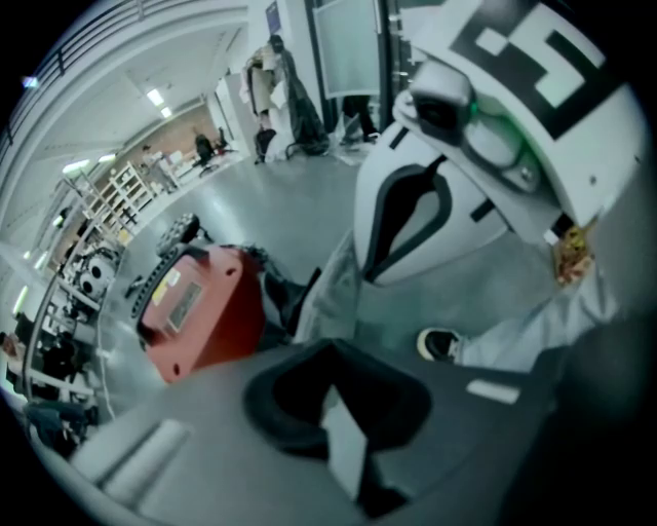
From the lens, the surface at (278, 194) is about 122.9 centimeters away.
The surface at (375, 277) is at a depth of 10.7 centimeters.
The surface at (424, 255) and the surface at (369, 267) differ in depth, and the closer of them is the surface at (424, 255).
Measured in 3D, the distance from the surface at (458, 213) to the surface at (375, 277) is 6.5 centimeters.
